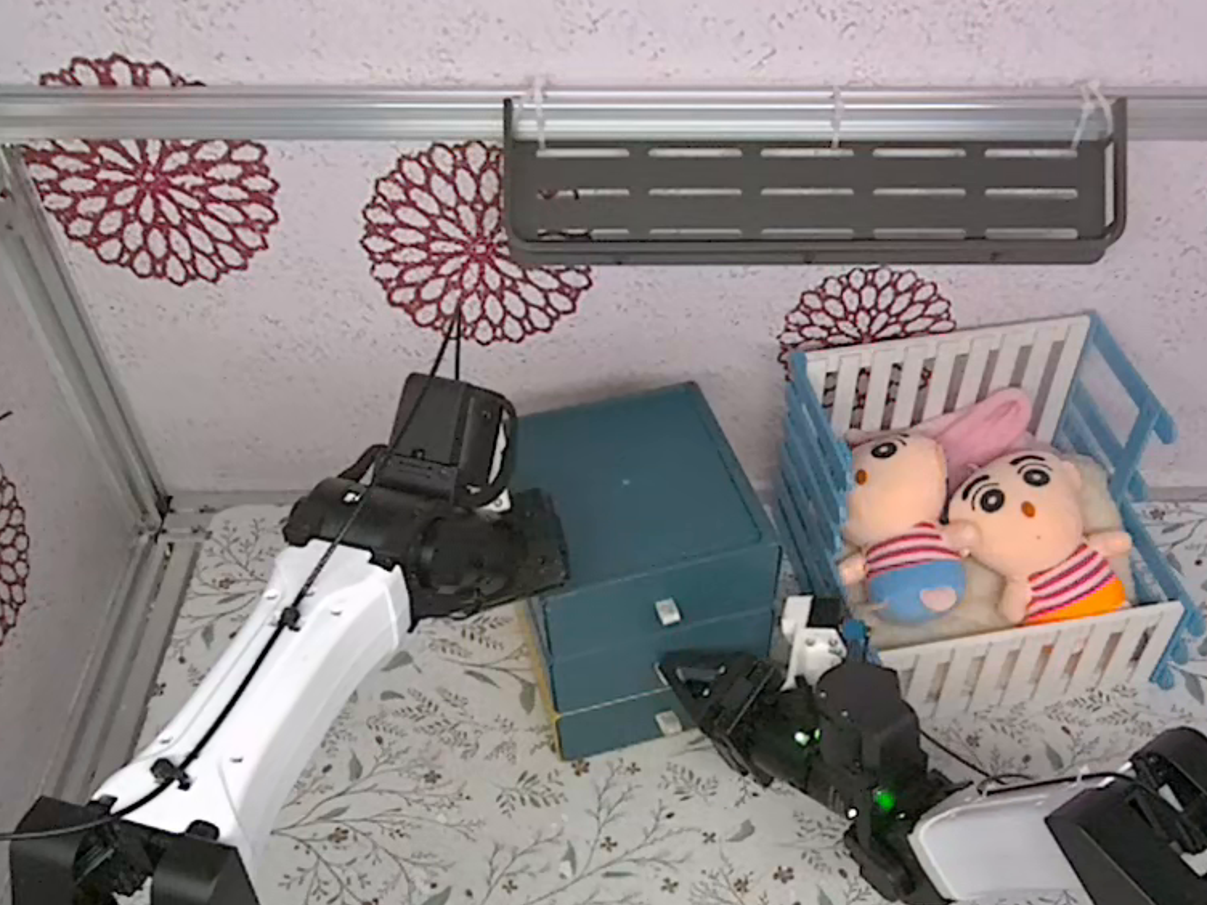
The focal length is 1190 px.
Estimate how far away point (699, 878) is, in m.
0.969
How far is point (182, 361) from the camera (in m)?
1.145
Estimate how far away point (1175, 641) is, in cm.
104.8
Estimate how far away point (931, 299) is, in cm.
112.3
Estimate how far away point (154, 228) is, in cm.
104.7
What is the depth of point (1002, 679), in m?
1.042
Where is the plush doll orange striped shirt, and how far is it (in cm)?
(1023, 515), 102.2 cm
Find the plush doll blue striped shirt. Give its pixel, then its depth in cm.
(918, 578), 103.1 cm
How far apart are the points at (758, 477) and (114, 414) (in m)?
0.645
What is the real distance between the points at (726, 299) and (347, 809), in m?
0.575
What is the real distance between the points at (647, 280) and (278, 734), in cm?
69.6
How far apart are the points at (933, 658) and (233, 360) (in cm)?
71.4
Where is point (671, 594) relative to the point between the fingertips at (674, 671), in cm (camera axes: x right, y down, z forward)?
-0.3, -6.1, -3.8
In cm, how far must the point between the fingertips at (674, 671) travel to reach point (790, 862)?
18.4
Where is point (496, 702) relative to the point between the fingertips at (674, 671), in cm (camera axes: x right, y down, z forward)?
-16.1, 3.4, 13.1
